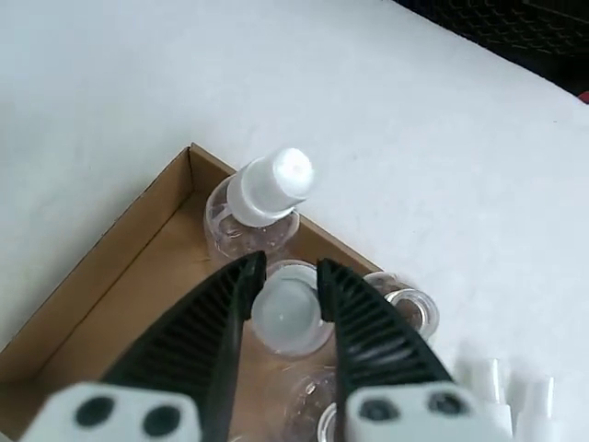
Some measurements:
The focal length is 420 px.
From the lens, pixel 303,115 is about 0.32 meters away.
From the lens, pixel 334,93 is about 0.33 meters away.
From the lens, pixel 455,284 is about 0.28 meters away.
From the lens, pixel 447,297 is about 0.28 meters away.
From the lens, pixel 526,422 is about 0.25 meters away.
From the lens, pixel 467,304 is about 0.28 meters away.
